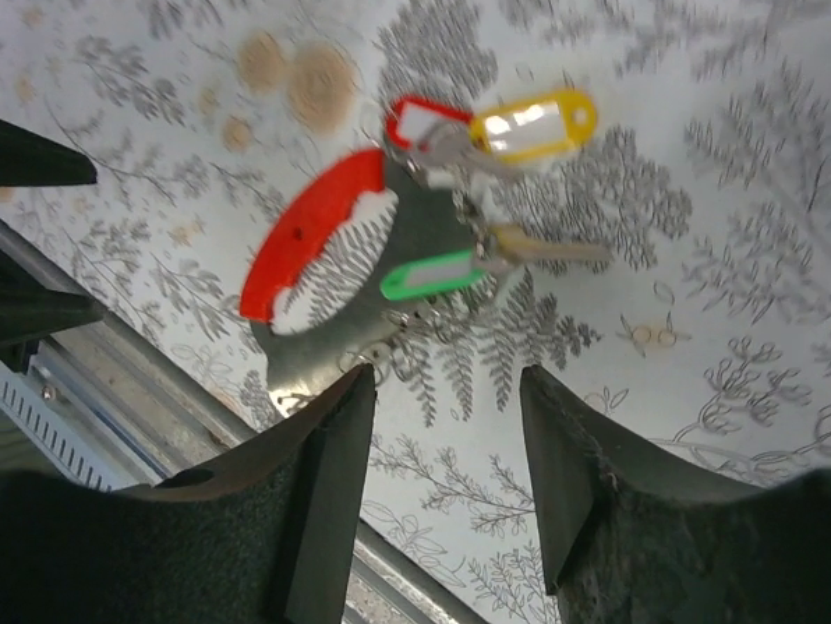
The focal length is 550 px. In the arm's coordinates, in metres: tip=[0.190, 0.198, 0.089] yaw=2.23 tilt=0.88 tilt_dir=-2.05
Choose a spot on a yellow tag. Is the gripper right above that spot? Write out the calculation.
Yellow tag: at (550, 124)
Where the gripper would land: (542, 333)
Error right in the image ≈ 0.004 m
Error up in the image ≈ 0.080 m
Image right, in the arm's axes = (cos(yaw), sin(yaw)) = (cos(2.23), sin(2.23)) = (-0.612, 0.790)
Image up, in the arm's axes = (-sin(yaw), cos(yaw)) = (-0.790, -0.612)
Move = error right × image right + error up × image up = 0.004 × (-0.612, 0.790) + 0.080 × (-0.790, -0.612) = (-0.066, -0.046) m
Target = tip + move = (0.190, 0.198) + (-0.066, -0.046) = (0.124, 0.152) m
Length of the move = √((-0.066)² + (-0.046)²) = 0.080 m
Lined up (within 0.02 m)? 0.080 ≥ 0.02, so no
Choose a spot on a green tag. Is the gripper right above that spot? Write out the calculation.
Green tag: at (444, 272)
Where the gripper would land: (542, 333)
Error right in the image ≈ -0.037 m
Error up in the image ≈ 0.024 m
Image right, in the arm's axes = (cos(yaw), sin(yaw)) = (cos(2.23), sin(2.23)) = (-0.612, 0.790)
Image up, in the arm's axes = (-sin(yaw), cos(yaw)) = (-0.790, -0.612)
Move = error right × image right + error up × image up = -0.037 × (-0.612, 0.790) + 0.024 × (-0.790, -0.612) = (0.004, -0.044) m
Target = tip + move = (0.190, 0.198) + (0.004, -0.044) = (0.194, 0.154) m
Length of the move = √(0.004² + (-0.044)²) = 0.044 m
Lined up (within 0.02 m)? 0.044 ≥ 0.02, so no
